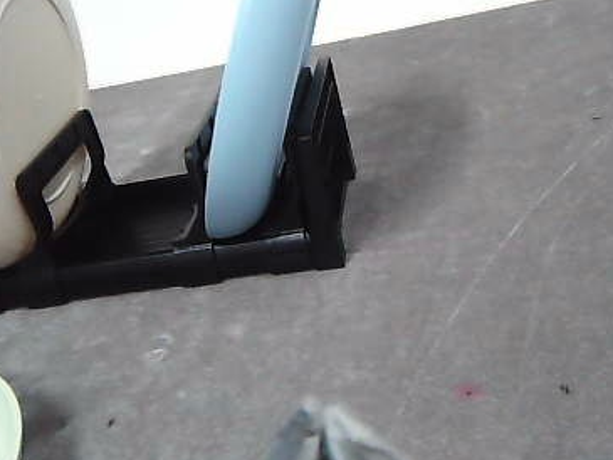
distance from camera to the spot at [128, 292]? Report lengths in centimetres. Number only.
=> 43.2
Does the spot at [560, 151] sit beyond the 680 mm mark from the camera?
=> No
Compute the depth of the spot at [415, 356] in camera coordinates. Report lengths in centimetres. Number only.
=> 32.5
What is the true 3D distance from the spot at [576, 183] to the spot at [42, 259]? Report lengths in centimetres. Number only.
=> 30.1
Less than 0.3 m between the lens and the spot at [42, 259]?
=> No
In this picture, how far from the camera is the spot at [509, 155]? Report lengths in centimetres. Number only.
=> 46.4
